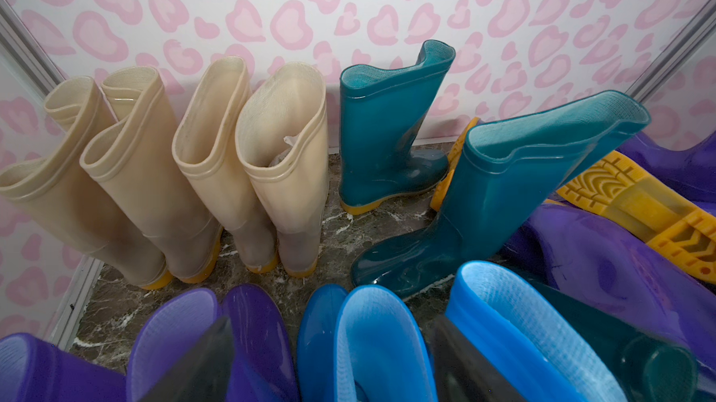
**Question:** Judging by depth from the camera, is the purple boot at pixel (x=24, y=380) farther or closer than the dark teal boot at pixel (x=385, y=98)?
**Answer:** Closer.

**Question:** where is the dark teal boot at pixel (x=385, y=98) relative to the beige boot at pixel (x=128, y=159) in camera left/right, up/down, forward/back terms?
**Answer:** 24.4 centimeters to the right, 7.3 centimeters up, 8.0 centimeters forward.

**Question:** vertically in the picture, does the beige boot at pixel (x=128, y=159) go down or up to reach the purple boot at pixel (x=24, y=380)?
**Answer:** Down.

